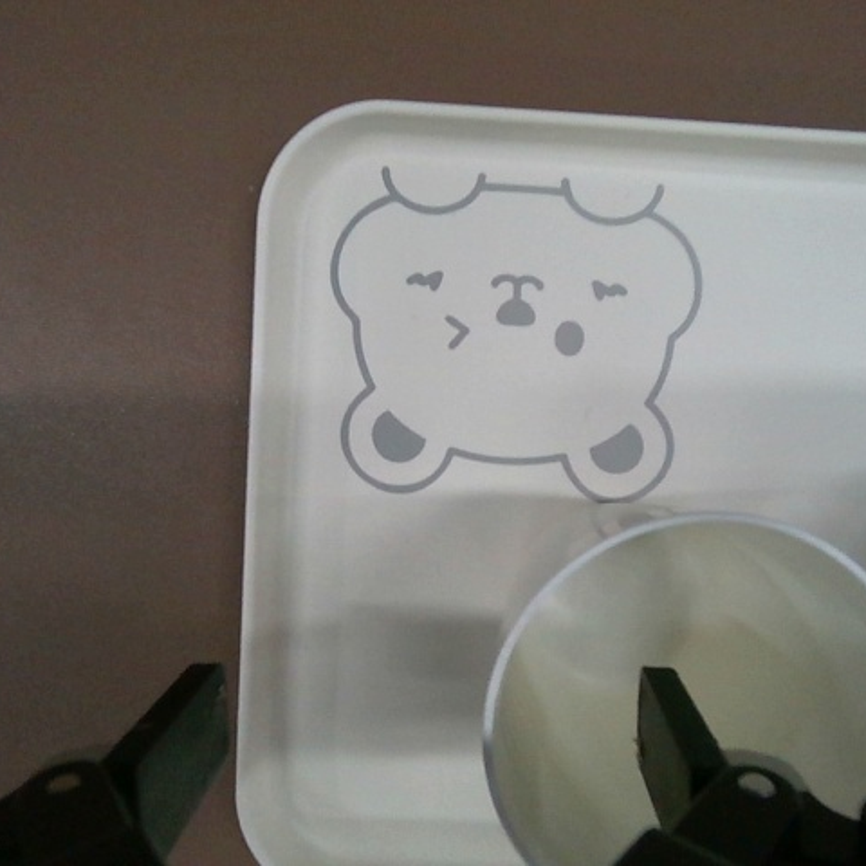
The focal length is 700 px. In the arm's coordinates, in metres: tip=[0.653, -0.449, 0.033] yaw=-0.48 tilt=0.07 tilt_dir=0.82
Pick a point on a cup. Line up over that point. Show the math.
Cup: at (792, 654)
Where the gripper would land: (438, 654)
Gap right in the picture ~ 0.088 m
Gap up in the picture ~ 0.009 m
Picture right, in the arm's axes = (cos(yaw), sin(yaw)) = (cos(-0.48), sin(-0.48)) = (0.887, -0.462)
Picture up, in the arm's axes = (-sin(yaw), cos(yaw)) = (0.462, 0.887)
Move = gap right * picture right + gap up * picture up = 0.088 * (0.887, -0.462) + 0.009 * (0.462, 0.887) = (0.082, -0.033) m
New position = tip + move = (0.653, -0.449) + (0.082, -0.033) = (0.735, -0.482) m
Distance to move = sqrt(0.082**2 + (-0.033)**2) = 0.088 m
Already lined up (within 0.02 m)? 0.088 >= 0.02, so no
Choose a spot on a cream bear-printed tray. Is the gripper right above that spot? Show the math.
Cream bear-printed tray: at (529, 316)
Where the gripper would land: (438, 654)
Gap right in the picture ~ 0.028 m
Gap up in the picture ~ 0.096 m
Picture right, in the arm's axes = (cos(yaw), sin(yaw)) = (cos(-0.48), sin(-0.48)) = (0.887, -0.462)
Picture up, in the arm's axes = (-sin(yaw), cos(yaw)) = (0.462, 0.887)
Move = gap right * picture right + gap up * picture up = 0.028 * (0.887, -0.462) + 0.096 * (0.462, 0.887) = (0.069, 0.072) m
New position = tip + move = (0.653, -0.449) + (0.069, 0.072) = (0.722, -0.377) m
Distance to move = sqrt(0.069**2 + 0.072**2) = 0.100 m
Lined up (within 0.02 m)? 0.100 >= 0.02, so no
